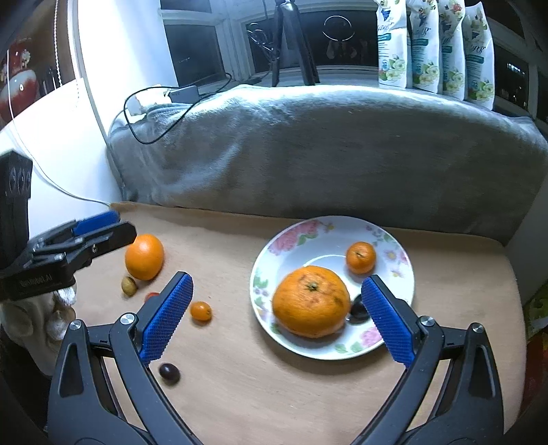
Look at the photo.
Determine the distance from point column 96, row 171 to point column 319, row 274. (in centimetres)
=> approximately 53.9 cm
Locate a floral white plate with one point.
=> column 284, row 240
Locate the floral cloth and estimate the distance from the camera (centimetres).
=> This image doesn't seem to have a floral cloth in it.
